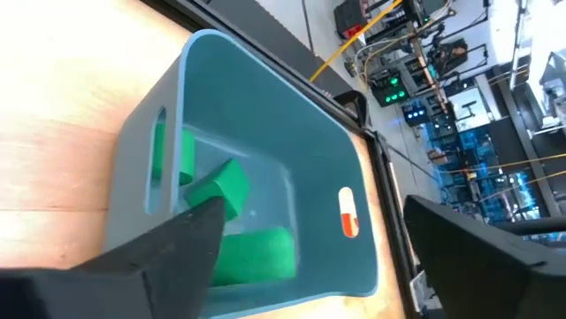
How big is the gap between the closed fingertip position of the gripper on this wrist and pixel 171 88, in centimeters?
7.8

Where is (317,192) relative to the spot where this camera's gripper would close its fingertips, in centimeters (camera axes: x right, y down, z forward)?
(2.2, 1.1, 17.8)

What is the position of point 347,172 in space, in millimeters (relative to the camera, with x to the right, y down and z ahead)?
(60, 10, 279)

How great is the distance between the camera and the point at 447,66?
15.383 ft

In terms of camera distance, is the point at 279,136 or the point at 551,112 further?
the point at 551,112

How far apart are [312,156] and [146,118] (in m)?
0.18

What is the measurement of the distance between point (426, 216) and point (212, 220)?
0.225ft

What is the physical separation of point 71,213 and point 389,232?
0.51 m

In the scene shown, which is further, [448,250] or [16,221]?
[16,221]

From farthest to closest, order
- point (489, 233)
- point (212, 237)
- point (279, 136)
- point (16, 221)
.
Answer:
point (279, 136) → point (16, 221) → point (212, 237) → point (489, 233)

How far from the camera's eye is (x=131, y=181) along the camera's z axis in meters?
0.13

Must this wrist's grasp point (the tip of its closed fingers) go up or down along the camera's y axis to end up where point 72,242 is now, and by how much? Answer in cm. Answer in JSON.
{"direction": "down", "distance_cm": 1.9}

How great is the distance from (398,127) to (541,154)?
2131mm

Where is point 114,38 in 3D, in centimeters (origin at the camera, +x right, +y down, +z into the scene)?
(-11.1, -8.0, 18.5)

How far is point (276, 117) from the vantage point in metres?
0.23

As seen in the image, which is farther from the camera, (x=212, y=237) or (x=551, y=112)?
(x=551, y=112)

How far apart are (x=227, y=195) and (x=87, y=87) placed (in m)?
0.10

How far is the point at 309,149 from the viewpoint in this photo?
0.919 feet

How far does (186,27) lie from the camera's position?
0.801 ft

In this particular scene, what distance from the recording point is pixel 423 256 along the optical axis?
93 millimetres

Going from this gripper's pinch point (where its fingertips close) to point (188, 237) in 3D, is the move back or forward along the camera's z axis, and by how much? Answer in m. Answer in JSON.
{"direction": "back", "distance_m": 0.033}

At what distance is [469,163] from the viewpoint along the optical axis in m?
4.80

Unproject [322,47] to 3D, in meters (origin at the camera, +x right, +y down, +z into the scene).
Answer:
(0.405, -1.255, 3.131)

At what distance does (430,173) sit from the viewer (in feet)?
16.87

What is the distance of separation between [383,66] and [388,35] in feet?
1.45

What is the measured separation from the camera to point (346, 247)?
25.8 centimetres

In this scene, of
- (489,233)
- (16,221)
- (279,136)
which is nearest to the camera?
(489,233)
